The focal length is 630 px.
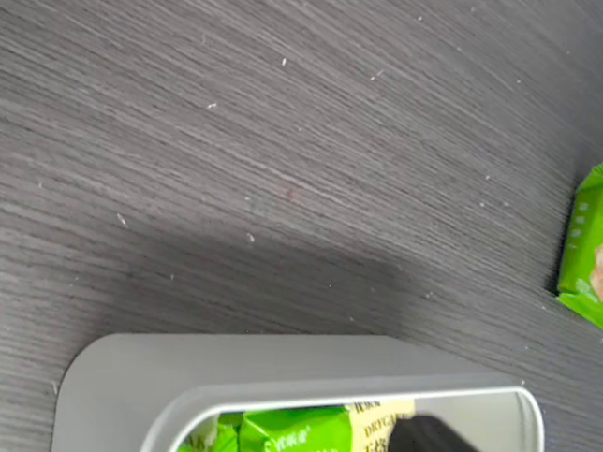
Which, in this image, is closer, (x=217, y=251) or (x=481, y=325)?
(x=217, y=251)

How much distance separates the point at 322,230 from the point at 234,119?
0.066 metres

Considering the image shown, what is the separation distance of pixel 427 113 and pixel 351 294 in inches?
3.78

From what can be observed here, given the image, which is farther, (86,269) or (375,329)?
(375,329)

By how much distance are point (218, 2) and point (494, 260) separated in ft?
0.709

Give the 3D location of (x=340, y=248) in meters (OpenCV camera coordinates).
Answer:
(0.014, 0.008, 0.307)

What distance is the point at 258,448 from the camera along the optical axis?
8.88 inches

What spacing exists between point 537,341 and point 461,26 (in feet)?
0.563

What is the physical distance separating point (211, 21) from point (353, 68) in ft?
0.274

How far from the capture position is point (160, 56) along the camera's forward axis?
0.748 feet

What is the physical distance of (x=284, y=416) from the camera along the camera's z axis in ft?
0.778

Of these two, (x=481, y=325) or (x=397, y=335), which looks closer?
(x=397, y=335)

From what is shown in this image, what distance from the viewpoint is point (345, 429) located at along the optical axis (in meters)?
0.259

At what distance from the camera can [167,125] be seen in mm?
233

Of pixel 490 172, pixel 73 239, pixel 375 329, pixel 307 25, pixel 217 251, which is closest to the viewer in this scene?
pixel 73 239

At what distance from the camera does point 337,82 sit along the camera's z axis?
299 mm

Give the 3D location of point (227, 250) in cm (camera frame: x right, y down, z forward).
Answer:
(-3.0, 0.9, 25.9)

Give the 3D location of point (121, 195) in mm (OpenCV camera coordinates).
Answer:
(-63, -9, 221)

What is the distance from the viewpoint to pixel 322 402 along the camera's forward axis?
21.1 centimetres

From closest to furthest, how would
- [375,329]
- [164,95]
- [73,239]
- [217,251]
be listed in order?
[73,239]
[164,95]
[217,251]
[375,329]

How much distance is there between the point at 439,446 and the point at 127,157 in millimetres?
149

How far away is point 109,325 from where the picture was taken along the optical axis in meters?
0.223

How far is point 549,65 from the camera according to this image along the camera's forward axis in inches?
16.85
